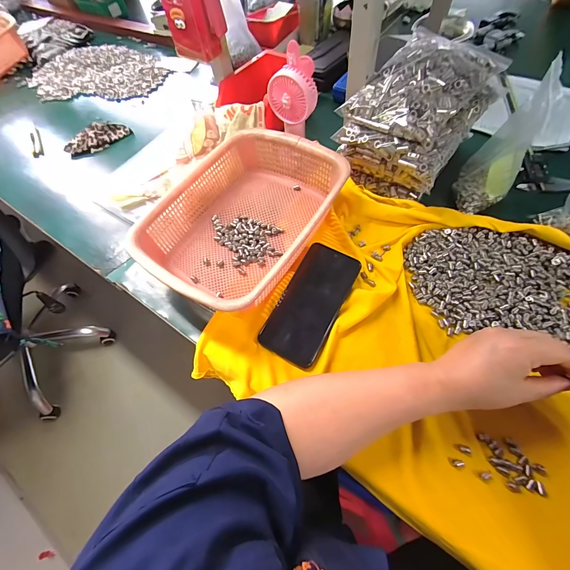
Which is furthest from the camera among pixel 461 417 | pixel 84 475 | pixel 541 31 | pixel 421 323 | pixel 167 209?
pixel 84 475

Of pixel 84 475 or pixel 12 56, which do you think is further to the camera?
pixel 84 475

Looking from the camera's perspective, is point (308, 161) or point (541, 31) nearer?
point (308, 161)

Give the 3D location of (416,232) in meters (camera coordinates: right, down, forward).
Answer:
(0.198, -0.079, 0.437)

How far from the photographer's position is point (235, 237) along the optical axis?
1.501 ft

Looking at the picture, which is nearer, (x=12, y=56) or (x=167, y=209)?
(x=167, y=209)

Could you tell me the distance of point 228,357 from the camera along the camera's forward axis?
1.189 feet

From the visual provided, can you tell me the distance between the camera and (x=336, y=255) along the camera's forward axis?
404 millimetres

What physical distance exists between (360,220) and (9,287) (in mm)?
1004

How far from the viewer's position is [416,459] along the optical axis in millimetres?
299

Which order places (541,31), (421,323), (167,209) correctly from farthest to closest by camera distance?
(541,31) → (167,209) → (421,323)

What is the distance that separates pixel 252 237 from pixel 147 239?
15.2 centimetres

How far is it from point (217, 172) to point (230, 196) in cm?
4.3

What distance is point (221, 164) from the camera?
18.89 inches

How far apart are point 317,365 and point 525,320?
262mm

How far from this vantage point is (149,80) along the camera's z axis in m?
0.753

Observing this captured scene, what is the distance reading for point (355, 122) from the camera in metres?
0.430

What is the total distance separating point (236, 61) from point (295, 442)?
732 mm

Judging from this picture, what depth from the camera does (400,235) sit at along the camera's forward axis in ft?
1.420

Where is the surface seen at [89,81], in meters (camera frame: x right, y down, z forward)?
(-0.527, -0.549, 0.786)

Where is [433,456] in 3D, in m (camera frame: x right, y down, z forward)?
(0.154, 0.178, 0.297)

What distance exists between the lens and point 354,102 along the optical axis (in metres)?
0.418

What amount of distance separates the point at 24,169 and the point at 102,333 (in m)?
0.758
